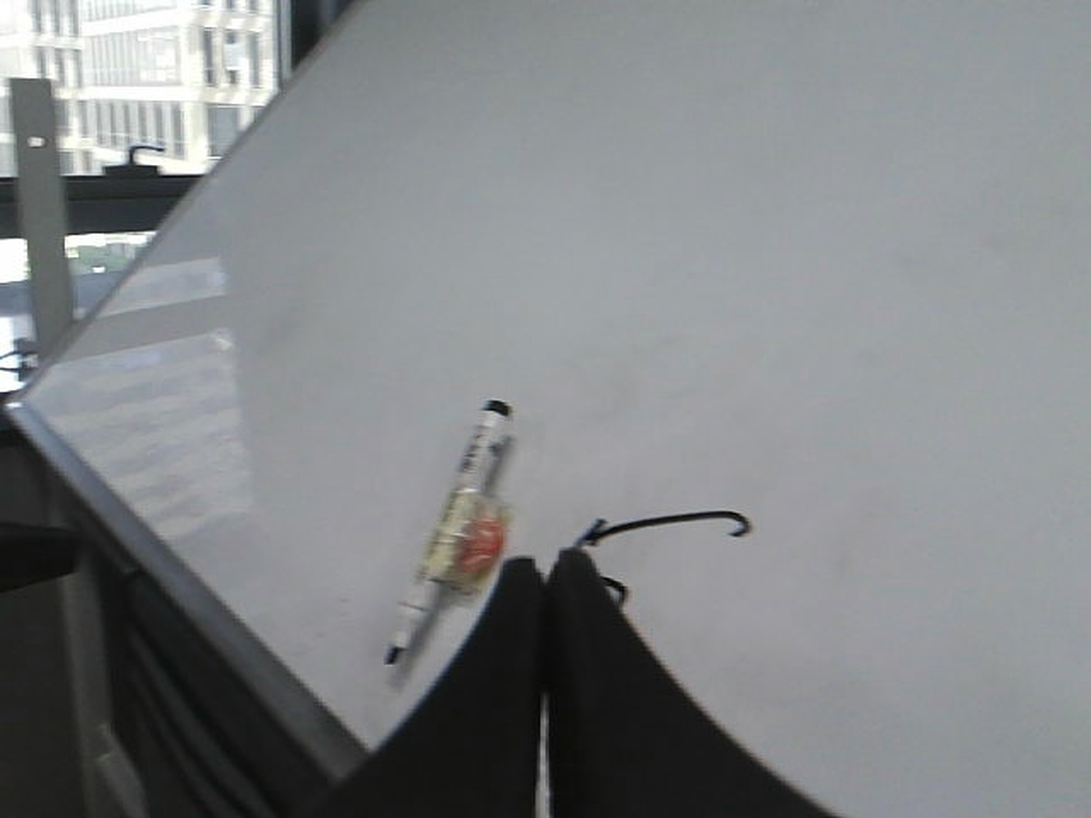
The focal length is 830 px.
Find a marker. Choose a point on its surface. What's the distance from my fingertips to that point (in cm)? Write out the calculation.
Where the fingertips would meet: at (557, 617), depth ≈ 11.7 cm
Marker: at (490, 433), depth ≈ 41.7 cm
Forward = object depth - fingertip depth = 41.7 - 11.7 = 30.0 cm
Right of the fingertips ≈ -3.2 cm
Down from the fingertips ≈ -1.1 cm
Distance = √(forward² + right² + down²) = √(30.0² + (-3.2)² + (-1.1)²) = 30.2 cm
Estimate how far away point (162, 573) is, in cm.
52.5
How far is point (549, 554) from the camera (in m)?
0.385
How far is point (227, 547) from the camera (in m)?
0.513
